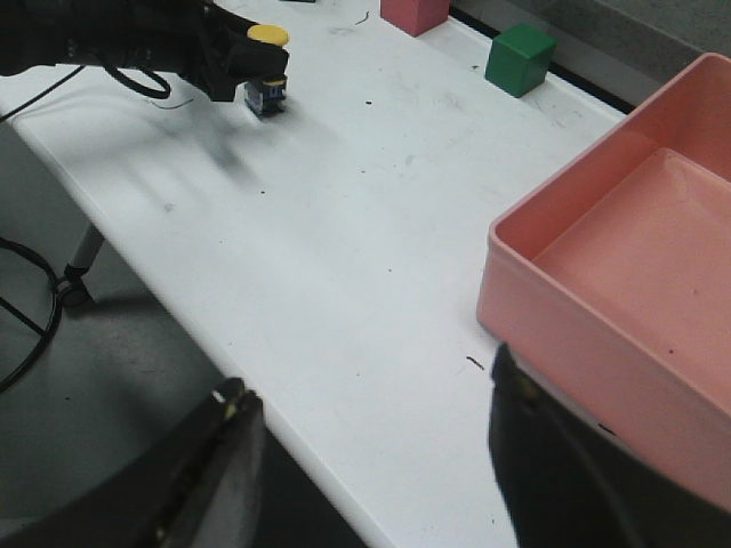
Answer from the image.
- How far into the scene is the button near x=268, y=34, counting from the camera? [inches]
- 20.3 inches
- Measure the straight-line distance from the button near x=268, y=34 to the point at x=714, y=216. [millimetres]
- 432 millimetres
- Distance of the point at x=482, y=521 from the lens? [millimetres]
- 350 millimetres
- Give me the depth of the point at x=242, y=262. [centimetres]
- 45.8 centimetres
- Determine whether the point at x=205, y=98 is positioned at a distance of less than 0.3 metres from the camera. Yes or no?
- no
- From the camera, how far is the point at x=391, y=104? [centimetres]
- 59.0 centimetres
